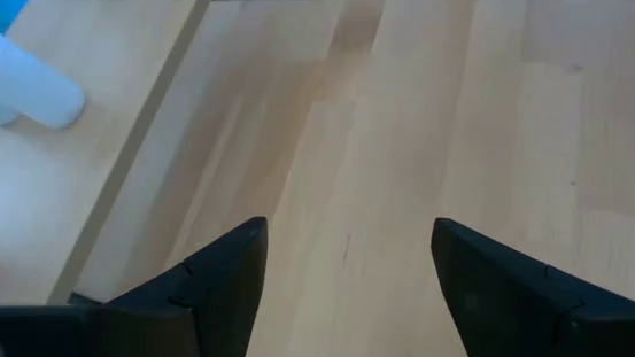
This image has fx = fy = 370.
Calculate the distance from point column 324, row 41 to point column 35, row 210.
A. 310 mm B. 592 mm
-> A
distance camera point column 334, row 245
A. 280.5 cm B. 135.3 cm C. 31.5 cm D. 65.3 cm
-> C
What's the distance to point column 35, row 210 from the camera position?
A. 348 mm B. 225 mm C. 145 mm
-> B
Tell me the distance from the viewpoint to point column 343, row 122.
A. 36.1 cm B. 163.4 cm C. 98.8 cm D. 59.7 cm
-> A
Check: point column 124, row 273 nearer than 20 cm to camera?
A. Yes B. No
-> B
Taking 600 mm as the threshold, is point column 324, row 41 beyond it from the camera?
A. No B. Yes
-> A
